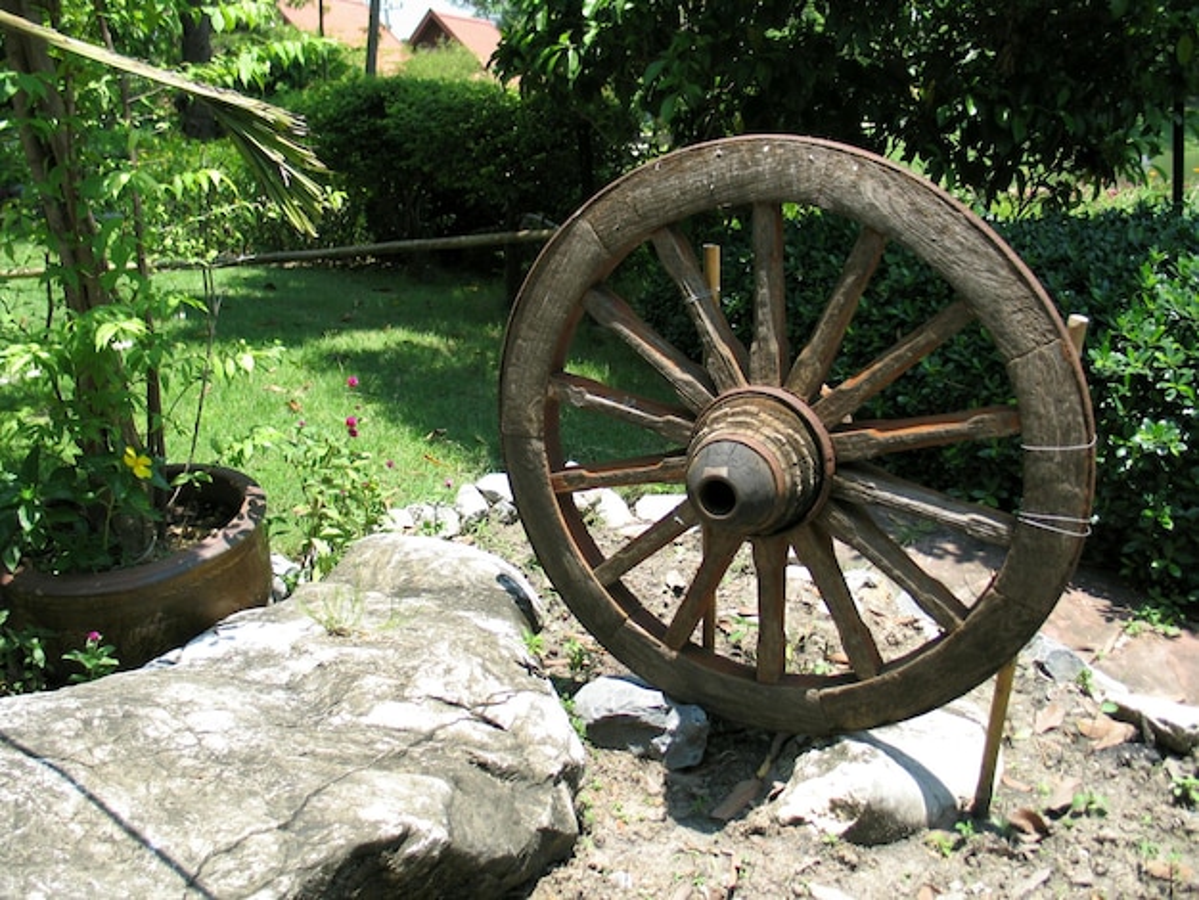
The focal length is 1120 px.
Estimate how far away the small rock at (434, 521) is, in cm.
466.0
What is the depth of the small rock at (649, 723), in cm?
328.5
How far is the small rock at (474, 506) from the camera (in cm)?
477.7
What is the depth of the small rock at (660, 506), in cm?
485.9
